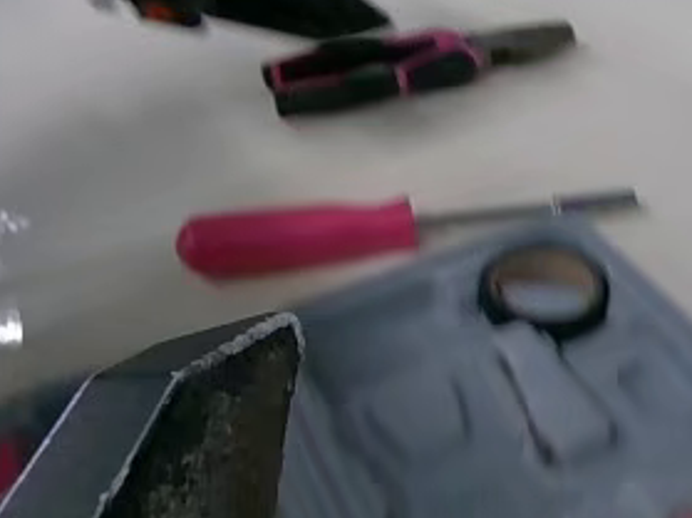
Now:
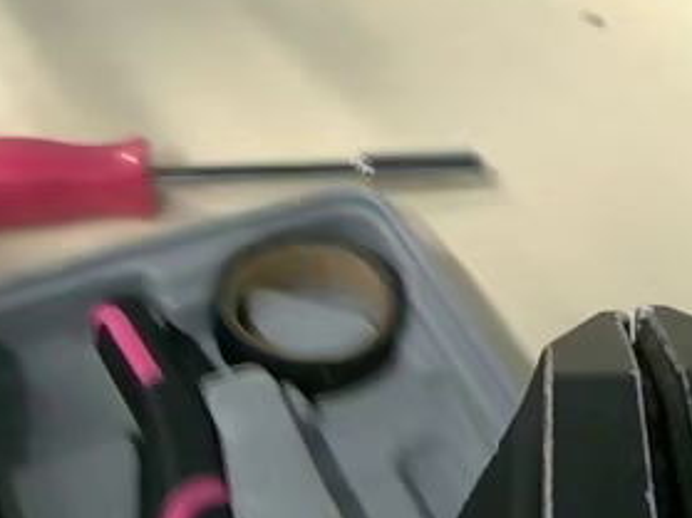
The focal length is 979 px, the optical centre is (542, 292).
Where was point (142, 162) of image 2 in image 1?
[410, 214]
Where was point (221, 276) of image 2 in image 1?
[482, 276]
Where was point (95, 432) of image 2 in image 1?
[419, 375]
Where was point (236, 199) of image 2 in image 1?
[472, 232]
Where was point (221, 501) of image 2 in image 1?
[519, 396]
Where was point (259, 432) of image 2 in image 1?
[531, 361]
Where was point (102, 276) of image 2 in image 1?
[407, 281]
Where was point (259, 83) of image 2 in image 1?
[468, 159]
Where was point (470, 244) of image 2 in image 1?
[640, 248]
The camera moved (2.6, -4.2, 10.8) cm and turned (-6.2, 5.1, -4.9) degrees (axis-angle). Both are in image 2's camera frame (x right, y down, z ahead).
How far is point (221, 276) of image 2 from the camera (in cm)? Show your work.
Same point in image 1: (482, 276)
Lens distortion: small
Corrected for the turn = (482, 276) rotated by (6.2, -5.1, 4.9) degrees = (399, 160)
Disparity in x = 399 - 221 = 178 px
Pixels from centre = 399 - 542 = -143 px
Depth = (focal length * move right - pixels from centre * move ahead) / disparity = (979 * 2.6 - (-143) * 10.8) / 178 = (2545.4 - (-1544.4)) / 178 = 4089.8 / 178 = 23.0 cm
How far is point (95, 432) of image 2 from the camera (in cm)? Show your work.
Same point in image 1: (419, 375)
Lens distortion: small
Corrected for the turn = (419, 375) rotated by (6.2, -5.1, 4.9) degrees = (328, 255)
Disparity in x = 328 - 95 = 233 px
Pixels from centre = 328 - 542 = -214 px
Depth = (focal length * move right - pixels from centre * move ahead) / disparity = (979 * 2.6 - (-214) * 10.8) / 233 = (2545.4 - (-2311.2)) / 233 = 4856.6 / 233 = 20.8 cm
